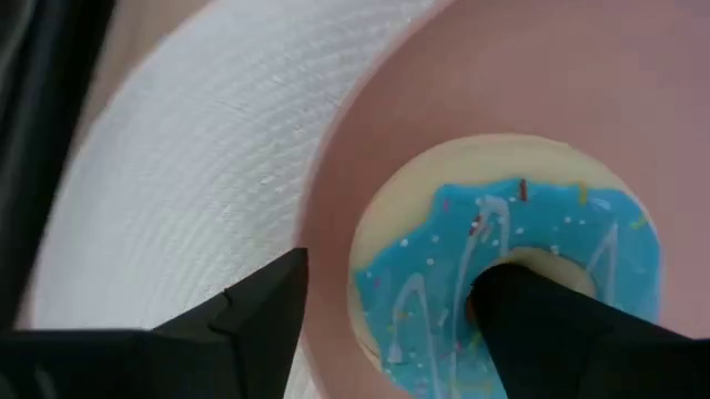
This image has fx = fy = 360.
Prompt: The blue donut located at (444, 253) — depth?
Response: 0.088 m

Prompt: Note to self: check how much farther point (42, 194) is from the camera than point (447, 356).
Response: 0.055 m

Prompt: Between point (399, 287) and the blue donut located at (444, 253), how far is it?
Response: 0.014 m

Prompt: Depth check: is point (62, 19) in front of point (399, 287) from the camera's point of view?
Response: no

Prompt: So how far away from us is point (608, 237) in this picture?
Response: 0.083 m

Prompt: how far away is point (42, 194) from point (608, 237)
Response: 0.205 m

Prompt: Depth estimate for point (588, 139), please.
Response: 0.107 m

